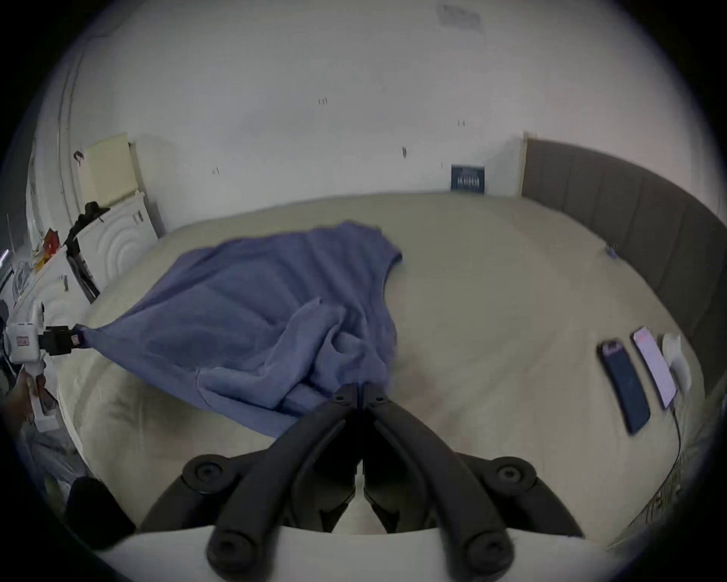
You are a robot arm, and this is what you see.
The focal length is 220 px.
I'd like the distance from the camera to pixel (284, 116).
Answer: It's 72.5 centimeters away.
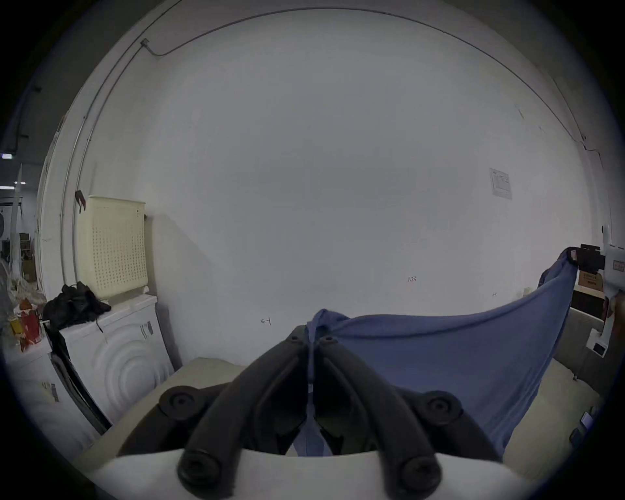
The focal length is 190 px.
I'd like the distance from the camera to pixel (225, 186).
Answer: It's 74.3 centimeters away.
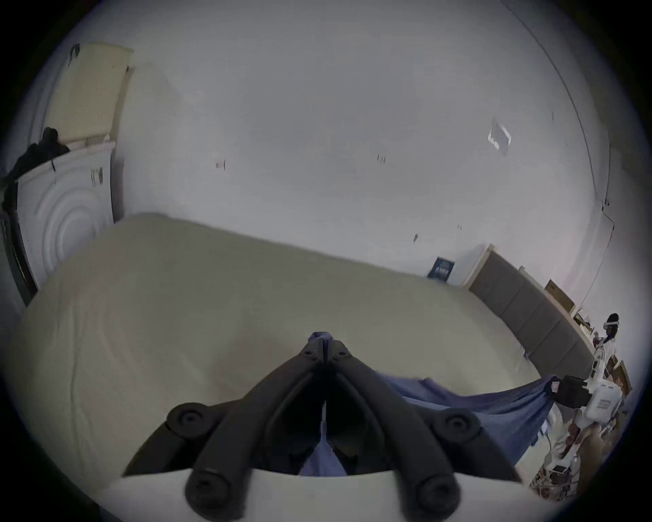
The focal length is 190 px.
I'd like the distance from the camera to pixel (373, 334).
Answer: It's 51.1 centimeters away.
